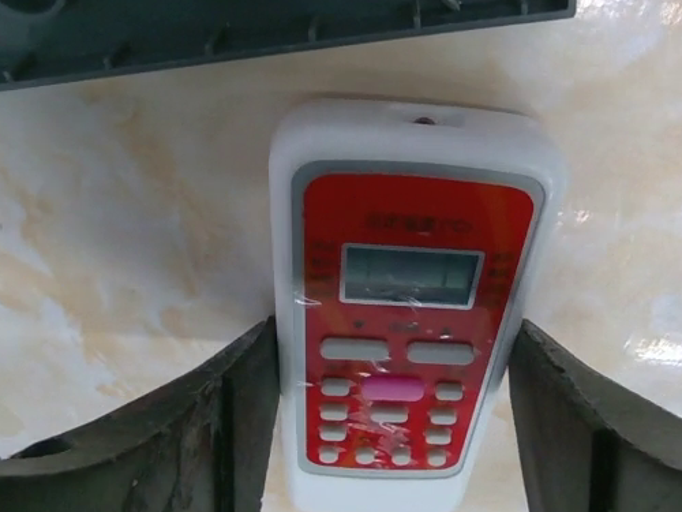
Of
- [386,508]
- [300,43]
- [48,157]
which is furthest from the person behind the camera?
[386,508]

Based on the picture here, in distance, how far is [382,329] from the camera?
126 mm

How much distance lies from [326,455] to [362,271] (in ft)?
0.204

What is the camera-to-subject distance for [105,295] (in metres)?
0.148

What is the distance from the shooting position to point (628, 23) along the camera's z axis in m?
0.098

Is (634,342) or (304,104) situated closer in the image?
(304,104)

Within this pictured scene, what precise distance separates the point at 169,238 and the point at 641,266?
0.109 m

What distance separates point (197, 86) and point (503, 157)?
0.058 m

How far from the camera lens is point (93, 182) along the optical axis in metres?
0.127

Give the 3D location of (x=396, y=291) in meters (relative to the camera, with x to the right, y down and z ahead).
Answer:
(0.011, 0.007, 0.119)

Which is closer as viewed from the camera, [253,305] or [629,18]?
[629,18]

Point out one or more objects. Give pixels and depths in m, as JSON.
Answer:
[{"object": "remote control", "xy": [413, 298], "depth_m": 0.120}]

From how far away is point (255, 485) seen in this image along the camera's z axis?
0.398ft

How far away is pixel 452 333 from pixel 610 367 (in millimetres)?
62

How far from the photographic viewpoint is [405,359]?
0.430 feet

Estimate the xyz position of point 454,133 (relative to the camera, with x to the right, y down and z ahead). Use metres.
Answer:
(0.020, -0.021, 0.101)

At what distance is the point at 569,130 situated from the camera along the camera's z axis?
0.368ft

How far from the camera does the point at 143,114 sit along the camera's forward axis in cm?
11.6
